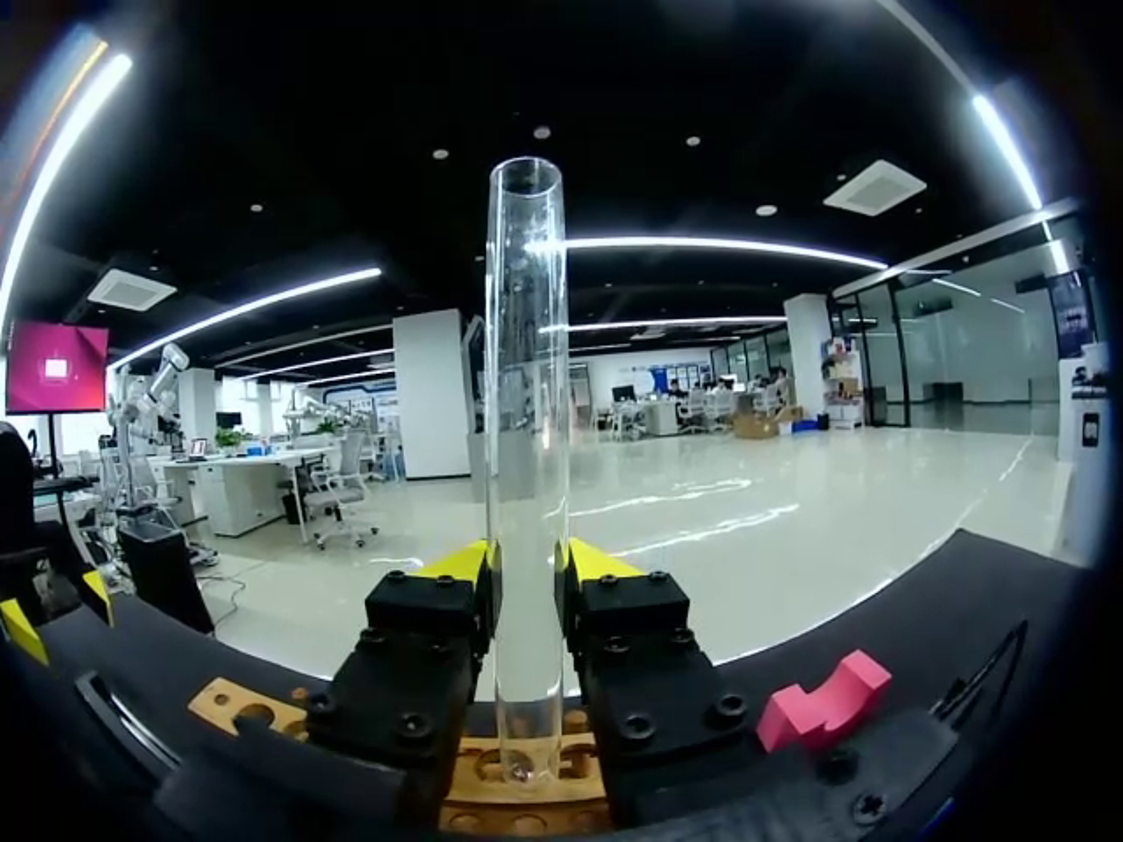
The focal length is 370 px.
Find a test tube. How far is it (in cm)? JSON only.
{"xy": [529, 307], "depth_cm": 9.3}
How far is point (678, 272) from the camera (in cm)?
458.0
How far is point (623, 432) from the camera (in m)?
5.733
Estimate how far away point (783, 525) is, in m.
2.063
